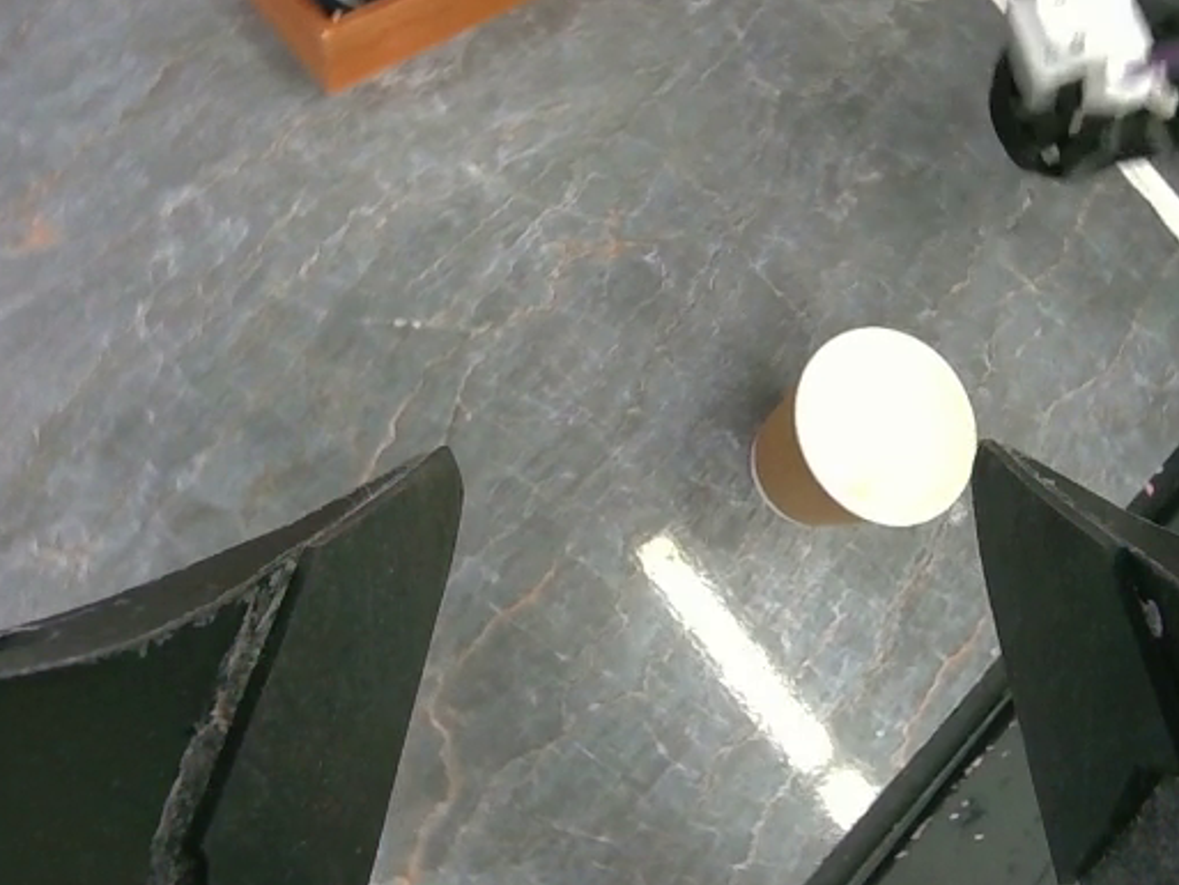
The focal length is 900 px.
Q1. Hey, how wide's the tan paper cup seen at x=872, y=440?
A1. 96mm.

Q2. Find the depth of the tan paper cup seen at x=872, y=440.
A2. 389mm.

